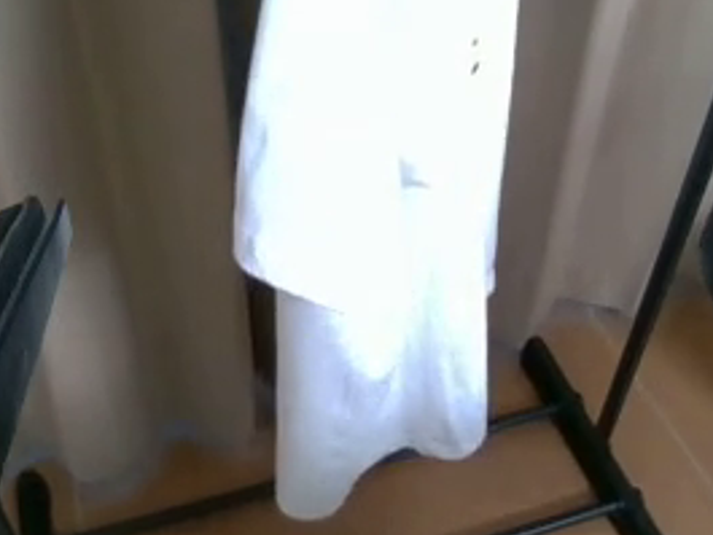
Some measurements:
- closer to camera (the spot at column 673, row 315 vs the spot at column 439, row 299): The spot at column 439, row 299
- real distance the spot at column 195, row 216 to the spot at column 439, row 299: 12.6 inches
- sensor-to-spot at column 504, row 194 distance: 44.6 inches
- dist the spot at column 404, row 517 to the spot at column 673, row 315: 22.5 inches
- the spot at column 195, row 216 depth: 36.1 inches
